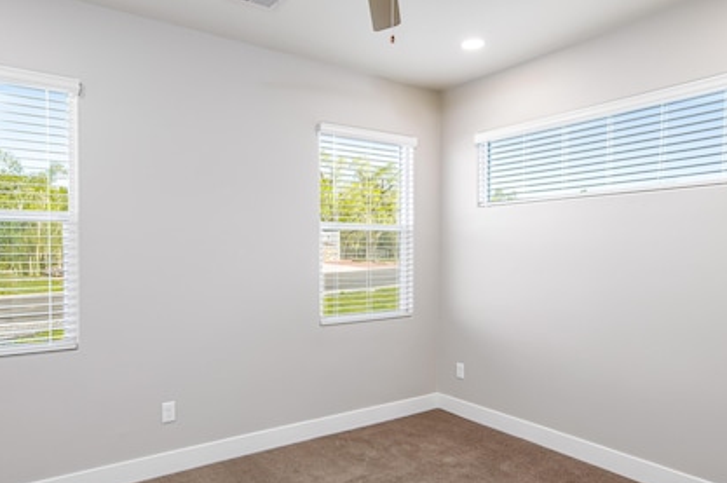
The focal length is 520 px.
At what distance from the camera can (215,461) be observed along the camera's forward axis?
326cm

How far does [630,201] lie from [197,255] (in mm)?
2667

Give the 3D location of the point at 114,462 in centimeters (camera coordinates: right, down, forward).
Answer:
(-144, 128, 293)

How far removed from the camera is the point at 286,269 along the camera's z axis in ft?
11.9

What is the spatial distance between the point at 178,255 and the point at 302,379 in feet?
4.09

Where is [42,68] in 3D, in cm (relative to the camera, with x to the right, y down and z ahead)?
(-172, -92, 278)

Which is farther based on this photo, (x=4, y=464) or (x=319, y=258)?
(x=319, y=258)

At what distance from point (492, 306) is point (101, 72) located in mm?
3061

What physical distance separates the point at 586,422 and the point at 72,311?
3.20 metres

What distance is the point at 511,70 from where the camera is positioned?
12.8 ft

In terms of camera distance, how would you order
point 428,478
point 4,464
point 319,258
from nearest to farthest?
point 4,464
point 428,478
point 319,258

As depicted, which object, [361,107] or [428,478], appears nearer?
[428,478]

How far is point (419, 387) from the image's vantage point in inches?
172

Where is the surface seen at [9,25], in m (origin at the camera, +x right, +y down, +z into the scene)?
(-1.83, -1.11, 2.69)

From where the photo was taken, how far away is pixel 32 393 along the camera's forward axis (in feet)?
8.87

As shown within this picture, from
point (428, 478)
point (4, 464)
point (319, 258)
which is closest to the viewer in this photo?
point (4, 464)

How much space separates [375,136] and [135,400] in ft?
8.20

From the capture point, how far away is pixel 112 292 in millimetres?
2952

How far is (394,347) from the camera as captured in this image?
166 inches

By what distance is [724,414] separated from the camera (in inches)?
108

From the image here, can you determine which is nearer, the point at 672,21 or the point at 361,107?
the point at 672,21

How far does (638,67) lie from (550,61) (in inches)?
25.3

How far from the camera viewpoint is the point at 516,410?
3.82 m
